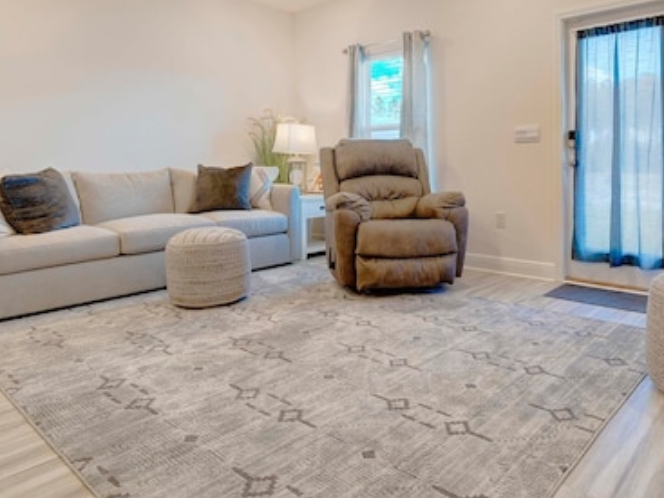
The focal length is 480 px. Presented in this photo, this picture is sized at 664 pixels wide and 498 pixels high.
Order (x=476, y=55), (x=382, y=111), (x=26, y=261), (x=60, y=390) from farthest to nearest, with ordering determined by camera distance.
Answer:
1. (x=382, y=111)
2. (x=476, y=55)
3. (x=26, y=261)
4. (x=60, y=390)

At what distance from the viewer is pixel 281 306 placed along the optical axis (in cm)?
309

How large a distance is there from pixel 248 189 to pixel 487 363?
2855mm

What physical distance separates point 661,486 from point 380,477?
30.4 inches

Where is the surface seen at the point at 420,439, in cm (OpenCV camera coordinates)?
(30, 61, 158)

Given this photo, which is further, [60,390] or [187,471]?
[60,390]

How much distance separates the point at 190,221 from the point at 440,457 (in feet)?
9.30

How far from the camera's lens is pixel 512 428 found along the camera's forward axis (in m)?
1.59

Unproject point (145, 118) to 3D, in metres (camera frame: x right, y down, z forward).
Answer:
(-1.64, -1.20, 4.49)

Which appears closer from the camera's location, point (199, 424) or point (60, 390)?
point (199, 424)

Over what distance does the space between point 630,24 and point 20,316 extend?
14.2ft

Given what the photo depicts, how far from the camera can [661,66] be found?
2804 millimetres

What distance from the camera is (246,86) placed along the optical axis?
16.7 ft

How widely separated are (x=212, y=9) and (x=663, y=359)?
4.78 meters

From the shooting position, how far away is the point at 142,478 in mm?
1509

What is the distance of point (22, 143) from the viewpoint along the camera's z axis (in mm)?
3941

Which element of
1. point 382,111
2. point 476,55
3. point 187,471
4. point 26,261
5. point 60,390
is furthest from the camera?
point 382,111

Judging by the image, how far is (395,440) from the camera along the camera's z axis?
1.58m

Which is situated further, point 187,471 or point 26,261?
point 26,261

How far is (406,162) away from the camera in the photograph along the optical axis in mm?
3829

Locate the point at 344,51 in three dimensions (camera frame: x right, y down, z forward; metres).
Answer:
(0.15, -2.04, 4.76)

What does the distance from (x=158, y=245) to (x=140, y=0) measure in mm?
2309

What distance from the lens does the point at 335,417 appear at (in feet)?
5.76
